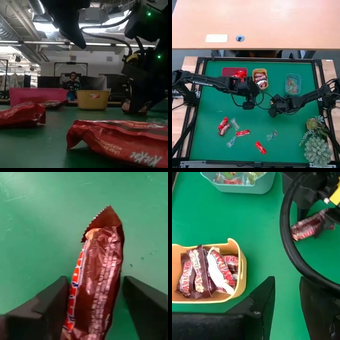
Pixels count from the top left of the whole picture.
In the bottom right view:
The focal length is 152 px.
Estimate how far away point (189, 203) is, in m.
0.376
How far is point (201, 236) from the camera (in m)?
0.340
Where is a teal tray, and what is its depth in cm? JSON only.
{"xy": [259, 186], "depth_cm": 30.6}
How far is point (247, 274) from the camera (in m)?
0.292
